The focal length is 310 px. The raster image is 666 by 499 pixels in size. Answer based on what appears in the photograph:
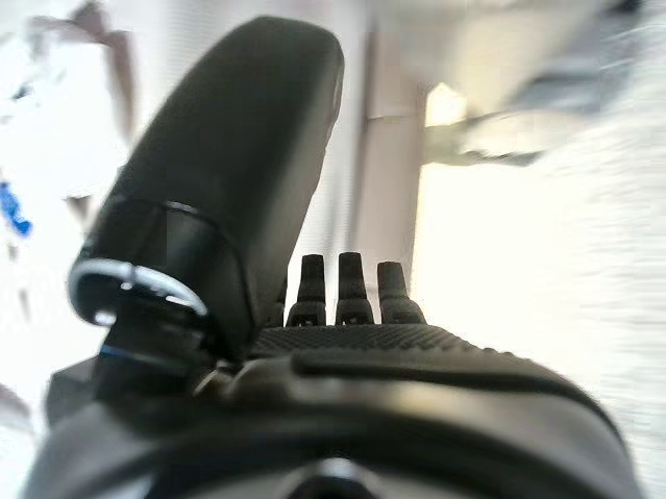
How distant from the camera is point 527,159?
1.669 feet

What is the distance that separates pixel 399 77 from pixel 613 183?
0.340 meters

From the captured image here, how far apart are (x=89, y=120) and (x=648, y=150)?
0.682 m

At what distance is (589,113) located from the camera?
473mm

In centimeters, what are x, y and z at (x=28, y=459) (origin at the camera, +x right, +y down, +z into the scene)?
(-51.4, 35.7, 48.7)

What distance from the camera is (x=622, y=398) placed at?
19.48 inches

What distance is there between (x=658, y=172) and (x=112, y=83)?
0.668 meters

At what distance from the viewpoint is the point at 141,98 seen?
0.299 metres

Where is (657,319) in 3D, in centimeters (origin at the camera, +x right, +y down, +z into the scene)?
(44.9, 9.7, 46.7)

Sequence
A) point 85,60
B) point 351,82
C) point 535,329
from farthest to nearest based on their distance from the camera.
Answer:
1. point 535,329
2. point 351,82
3. point 85,60

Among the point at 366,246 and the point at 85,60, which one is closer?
the point at 85,60

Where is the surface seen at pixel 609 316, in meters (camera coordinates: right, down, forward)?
(0.401, 0.097, 0.491)

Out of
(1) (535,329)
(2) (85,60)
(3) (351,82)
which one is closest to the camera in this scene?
(2) (85,60)

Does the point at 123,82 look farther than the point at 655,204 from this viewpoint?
No

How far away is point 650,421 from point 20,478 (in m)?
0.998

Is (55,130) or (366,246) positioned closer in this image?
(55,130)

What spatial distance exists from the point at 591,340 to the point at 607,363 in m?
0.039

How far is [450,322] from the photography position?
58.8cm

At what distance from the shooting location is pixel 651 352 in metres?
0.473

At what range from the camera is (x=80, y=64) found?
0.271m

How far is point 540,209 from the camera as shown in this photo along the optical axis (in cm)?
51.1

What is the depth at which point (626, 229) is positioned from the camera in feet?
1.544

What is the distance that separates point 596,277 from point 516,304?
0.365 feet
